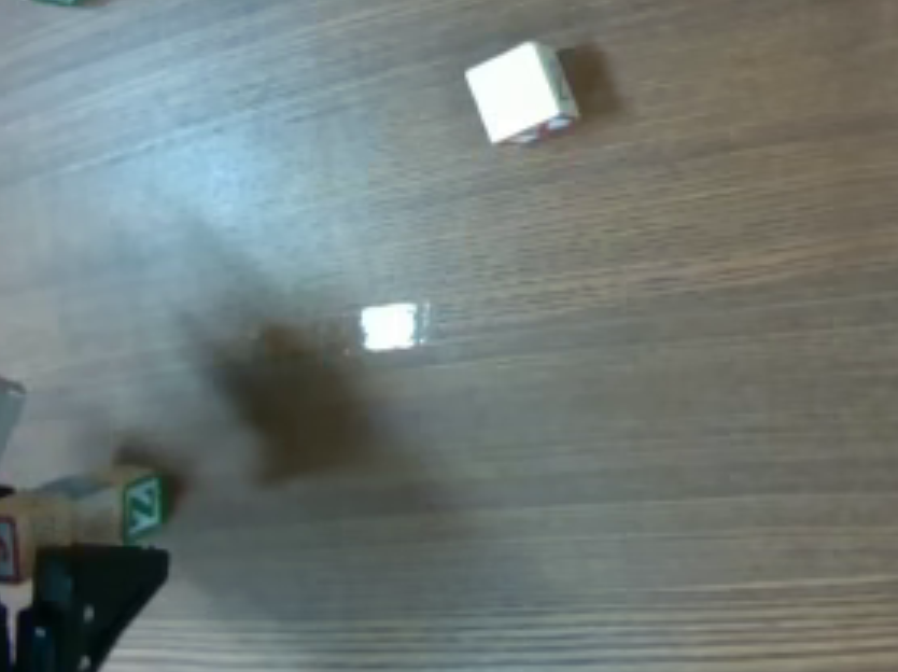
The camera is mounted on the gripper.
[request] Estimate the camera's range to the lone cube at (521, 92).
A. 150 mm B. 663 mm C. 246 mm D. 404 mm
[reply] D
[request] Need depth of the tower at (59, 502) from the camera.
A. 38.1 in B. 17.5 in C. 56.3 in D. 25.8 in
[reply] B
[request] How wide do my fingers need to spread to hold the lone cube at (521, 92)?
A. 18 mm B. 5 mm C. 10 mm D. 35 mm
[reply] D
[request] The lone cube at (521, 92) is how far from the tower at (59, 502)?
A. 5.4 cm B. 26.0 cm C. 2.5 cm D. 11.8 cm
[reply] B
